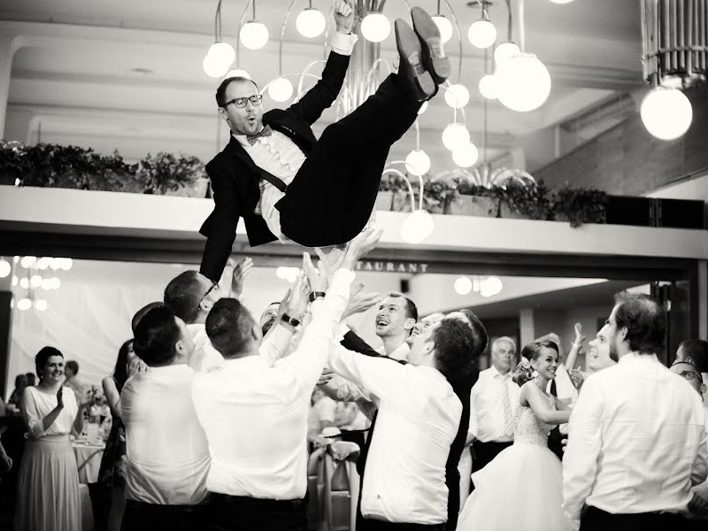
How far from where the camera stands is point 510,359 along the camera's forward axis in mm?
6743

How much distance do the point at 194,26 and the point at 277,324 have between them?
7.22 meters

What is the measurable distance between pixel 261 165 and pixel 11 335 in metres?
7.77

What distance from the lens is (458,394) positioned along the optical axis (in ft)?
11.7

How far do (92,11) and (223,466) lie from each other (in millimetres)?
7629

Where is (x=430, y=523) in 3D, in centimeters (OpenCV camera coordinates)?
(29, 98, 317)

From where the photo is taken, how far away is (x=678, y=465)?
3000mm

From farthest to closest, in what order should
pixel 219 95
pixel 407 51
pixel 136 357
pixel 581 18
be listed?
1. pixel 581 18
2. pixel 136 357
3. pixel 219 95
4. pixel 407 51

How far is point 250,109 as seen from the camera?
3.07m

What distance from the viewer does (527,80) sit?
10.2ft

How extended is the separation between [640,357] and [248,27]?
2.93 m

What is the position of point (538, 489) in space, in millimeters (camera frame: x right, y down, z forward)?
(949, 1154, 4303)

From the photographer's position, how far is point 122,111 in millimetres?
12377

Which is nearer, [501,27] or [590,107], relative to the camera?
[501,27]

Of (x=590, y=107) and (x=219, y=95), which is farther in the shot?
(x=590, y=107)

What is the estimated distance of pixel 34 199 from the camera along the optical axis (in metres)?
7.71

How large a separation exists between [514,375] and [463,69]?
6.43 m

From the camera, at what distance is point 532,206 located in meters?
9.05

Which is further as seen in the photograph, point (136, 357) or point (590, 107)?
point (590, 107)

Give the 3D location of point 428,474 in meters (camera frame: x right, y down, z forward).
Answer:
(0.29, 0.80, 3.18)

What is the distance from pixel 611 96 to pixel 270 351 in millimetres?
9707

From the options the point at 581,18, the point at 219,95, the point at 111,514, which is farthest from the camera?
the point at 581,18

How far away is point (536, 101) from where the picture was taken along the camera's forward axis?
10.3 feet
